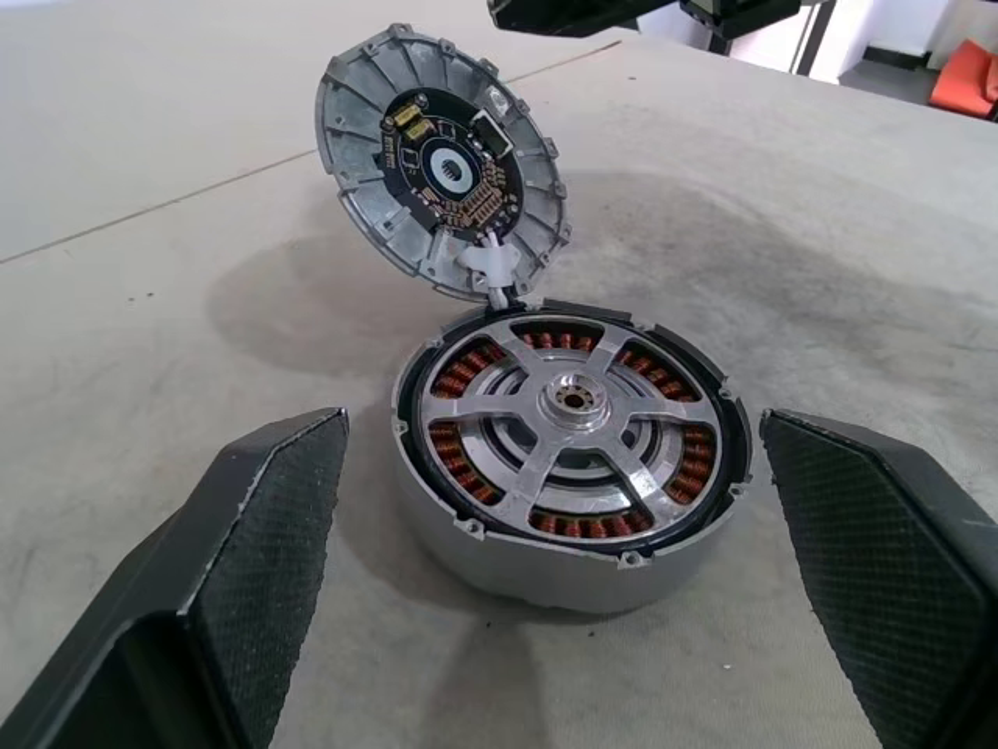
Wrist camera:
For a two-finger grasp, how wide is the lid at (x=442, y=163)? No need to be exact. 4 inches
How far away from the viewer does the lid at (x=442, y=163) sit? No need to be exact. 8 inches
